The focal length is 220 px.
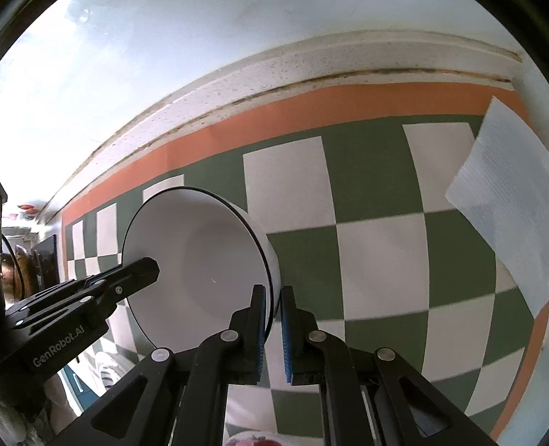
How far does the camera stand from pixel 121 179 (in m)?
0.29

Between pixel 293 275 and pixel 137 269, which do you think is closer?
pixel 137 269

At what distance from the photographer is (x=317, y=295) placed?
0.18m

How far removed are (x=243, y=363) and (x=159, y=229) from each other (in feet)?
0.39

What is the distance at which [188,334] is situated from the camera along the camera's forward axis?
14.5cm

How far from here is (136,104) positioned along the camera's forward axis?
0.630ft

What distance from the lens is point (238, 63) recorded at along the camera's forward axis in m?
0.17

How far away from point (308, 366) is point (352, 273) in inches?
4.87

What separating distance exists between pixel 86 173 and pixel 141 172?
0.510 ft

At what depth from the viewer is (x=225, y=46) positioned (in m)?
0.15

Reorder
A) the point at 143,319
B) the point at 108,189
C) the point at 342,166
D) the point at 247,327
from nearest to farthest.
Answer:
the point at 247,327 < the point at 143,319 < the point at 342,166 < the point at 108,189

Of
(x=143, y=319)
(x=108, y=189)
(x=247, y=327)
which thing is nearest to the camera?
(x=247, y=327)

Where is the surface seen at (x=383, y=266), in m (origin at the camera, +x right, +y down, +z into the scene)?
(0.090, 0.035, 0.166)

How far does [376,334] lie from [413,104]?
0.699ft

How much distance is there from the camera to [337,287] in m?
0.18

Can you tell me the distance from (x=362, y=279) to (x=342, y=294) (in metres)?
0.02

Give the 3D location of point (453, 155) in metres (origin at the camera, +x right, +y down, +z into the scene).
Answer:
(0.160, -0.063, 0.145)

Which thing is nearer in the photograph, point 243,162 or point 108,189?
point 243,162

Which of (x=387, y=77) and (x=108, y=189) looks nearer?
(x=387, y=77)

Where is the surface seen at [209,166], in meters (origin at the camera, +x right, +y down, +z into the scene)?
(-0.070, -0.062, 0.229)

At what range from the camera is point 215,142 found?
0.747ft

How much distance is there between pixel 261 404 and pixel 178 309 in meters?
0.16

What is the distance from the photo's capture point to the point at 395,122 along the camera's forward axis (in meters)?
0.17
